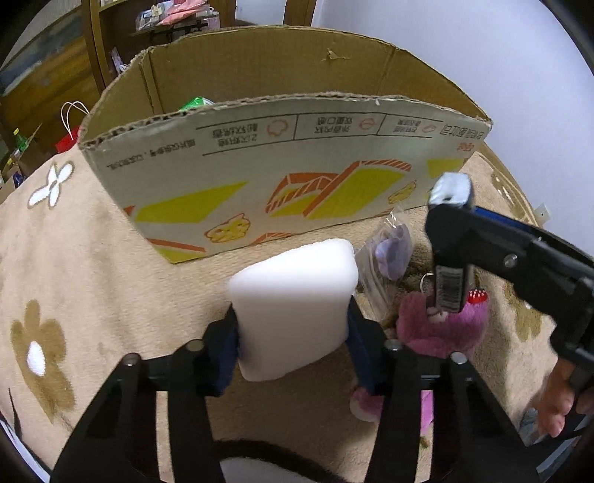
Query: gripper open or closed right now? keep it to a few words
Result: Open, around a white object.
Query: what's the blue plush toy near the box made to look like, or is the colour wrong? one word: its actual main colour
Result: Pink.
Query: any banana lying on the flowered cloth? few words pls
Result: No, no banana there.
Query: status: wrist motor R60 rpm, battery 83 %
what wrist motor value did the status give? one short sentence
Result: The wrist motor value is R60 rpm.
Query: Need depth of the spot at (442, 327) from the camera.
Result: about 11.2 centimeters
